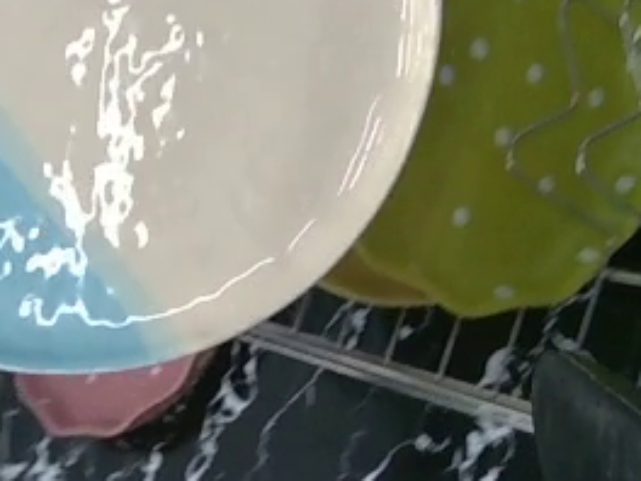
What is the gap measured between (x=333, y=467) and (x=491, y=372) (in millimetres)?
95

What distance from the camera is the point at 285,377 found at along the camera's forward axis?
20.35 inches

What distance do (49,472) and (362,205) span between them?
0.416 m

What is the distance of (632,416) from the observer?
0.112 metres

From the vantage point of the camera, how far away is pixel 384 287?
0.382m

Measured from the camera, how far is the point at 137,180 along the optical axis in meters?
0.269

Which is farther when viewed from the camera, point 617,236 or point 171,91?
point 617,236

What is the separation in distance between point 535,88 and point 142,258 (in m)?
0.200

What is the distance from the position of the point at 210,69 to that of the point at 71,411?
0.379 m

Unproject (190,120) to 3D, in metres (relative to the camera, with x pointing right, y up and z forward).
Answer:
(-0.037, 0.034, 0.268)

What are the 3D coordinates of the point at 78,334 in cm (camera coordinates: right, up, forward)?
(-7.0, -2.7, 27.0)

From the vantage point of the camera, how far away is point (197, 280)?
270 mm

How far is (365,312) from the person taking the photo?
502 millimetres

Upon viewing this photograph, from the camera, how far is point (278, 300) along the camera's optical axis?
0.876 feet

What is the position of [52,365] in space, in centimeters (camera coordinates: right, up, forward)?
(-7.7, -3.6, 27.0)

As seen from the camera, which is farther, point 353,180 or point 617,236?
point 617,236

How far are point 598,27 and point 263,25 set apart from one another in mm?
199

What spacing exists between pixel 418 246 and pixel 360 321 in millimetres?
149

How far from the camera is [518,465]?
0.422 m

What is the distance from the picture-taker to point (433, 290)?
361 millimetres
